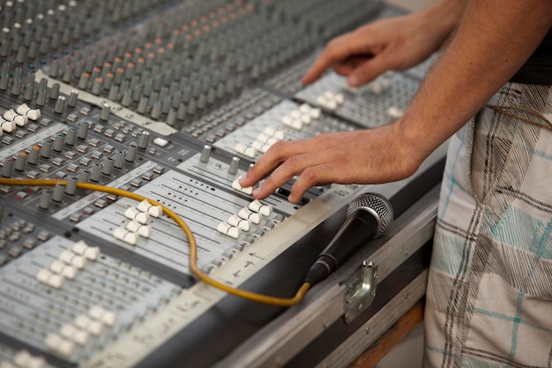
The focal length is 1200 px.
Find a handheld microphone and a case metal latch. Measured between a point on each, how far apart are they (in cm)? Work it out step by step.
Handheld microphone: at (353, 234), depth ≈ 143.9 cm
Case metal latch: at (360, 290), depth ≈ 143.2 cm
Gap in the image plane ≈ 6.7 cm
Depth gap = 143.9 - 143.2 = 0.7 cm
Total distance = √(gap in the image plane² + depth gap²) = √(6.7² + 0.7²) = 6.7 cm
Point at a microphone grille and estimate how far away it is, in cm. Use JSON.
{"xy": [376, 207], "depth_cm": 146.9}
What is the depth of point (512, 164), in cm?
151.7
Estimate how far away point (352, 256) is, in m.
1.45
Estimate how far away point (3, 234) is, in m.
1.31
